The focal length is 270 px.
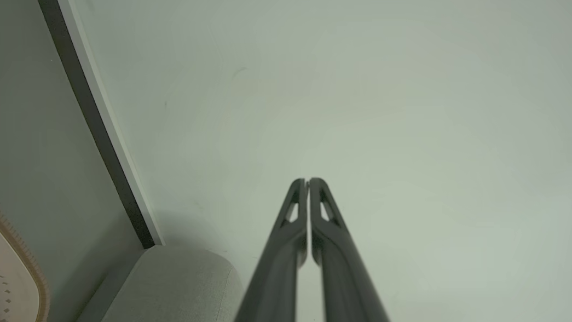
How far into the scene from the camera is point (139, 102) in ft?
2.047

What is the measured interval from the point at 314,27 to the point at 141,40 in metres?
0.350

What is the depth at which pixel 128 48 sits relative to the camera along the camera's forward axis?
563 millimetres

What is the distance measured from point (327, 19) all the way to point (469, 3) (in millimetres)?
268

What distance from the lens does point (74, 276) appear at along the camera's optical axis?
608mm

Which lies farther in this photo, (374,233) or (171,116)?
(374,233)

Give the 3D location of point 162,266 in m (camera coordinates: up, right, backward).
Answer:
(-0.254, -0.295, -0.648)

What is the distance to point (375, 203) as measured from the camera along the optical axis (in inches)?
28.59

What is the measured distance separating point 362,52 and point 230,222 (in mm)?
579

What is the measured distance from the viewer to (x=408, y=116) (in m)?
0.594

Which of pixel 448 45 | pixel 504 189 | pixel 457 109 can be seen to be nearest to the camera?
pixel 448 45

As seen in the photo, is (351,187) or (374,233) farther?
(374,233)

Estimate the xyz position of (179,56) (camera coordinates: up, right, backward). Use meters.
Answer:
(0.216, -0.219, -0.565)

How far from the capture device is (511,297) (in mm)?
894

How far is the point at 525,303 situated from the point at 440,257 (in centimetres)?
46.0

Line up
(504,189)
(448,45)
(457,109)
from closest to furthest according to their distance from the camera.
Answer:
(448,45), (457,109), (504,189)

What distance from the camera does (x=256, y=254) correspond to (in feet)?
2.834

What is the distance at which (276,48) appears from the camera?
0.543 m

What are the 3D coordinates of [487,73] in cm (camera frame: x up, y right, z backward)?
(18.4, 42.3, -53.0)

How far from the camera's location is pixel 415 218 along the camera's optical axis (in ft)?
2.445

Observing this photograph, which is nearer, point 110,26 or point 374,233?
point 110,26

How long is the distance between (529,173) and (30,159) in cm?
111.5

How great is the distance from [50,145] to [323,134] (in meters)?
0.577
